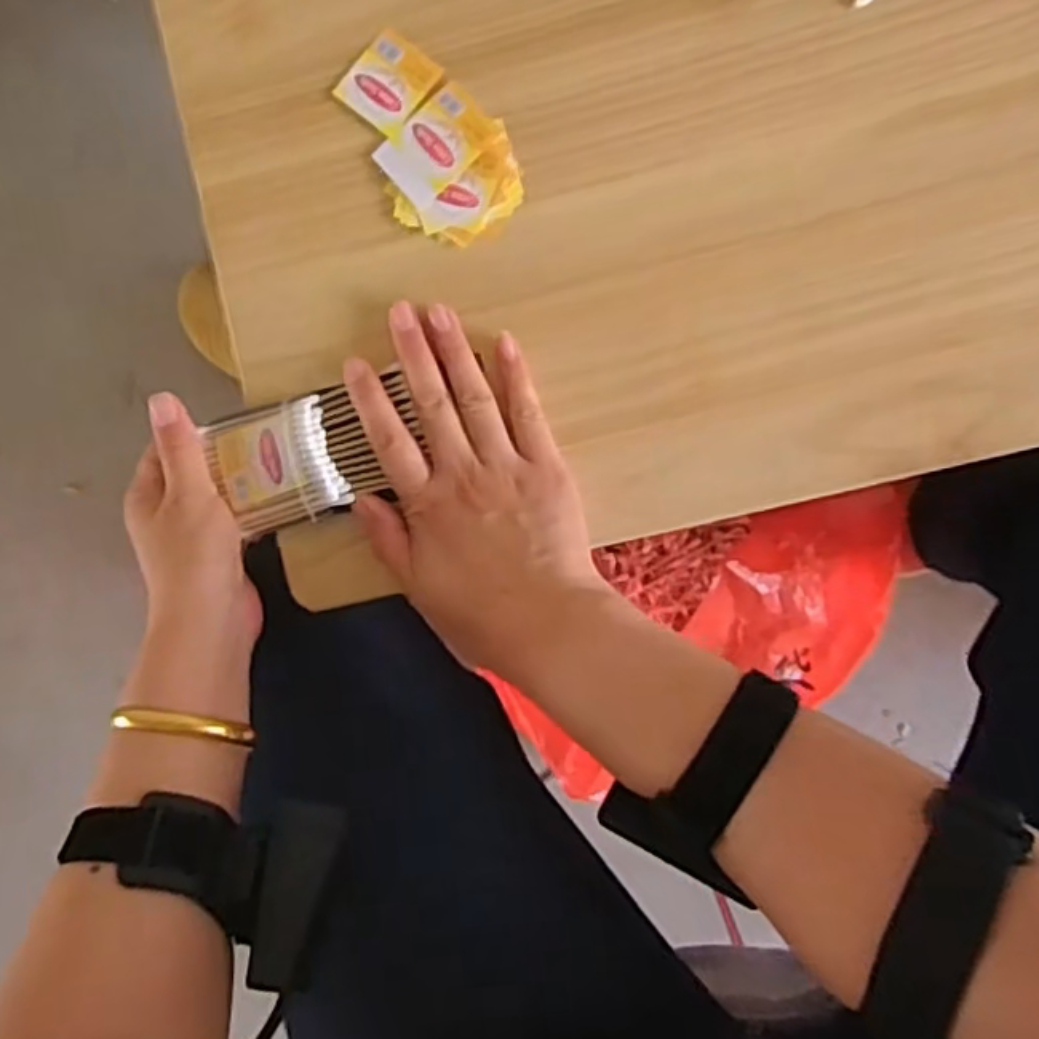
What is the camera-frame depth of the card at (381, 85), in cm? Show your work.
Opposite edges: (421, 51), (356, 117)
Actual span parallel to the image plane: about 4.6 cm
Apparent span = sqrt((421 - 356)^2 + (117 - 51)^2) = 93 px
Focal length: about 910 px
Depth = focal length * actual span / apparent span = 910 * 4.6 / 93 = 45.0 cm
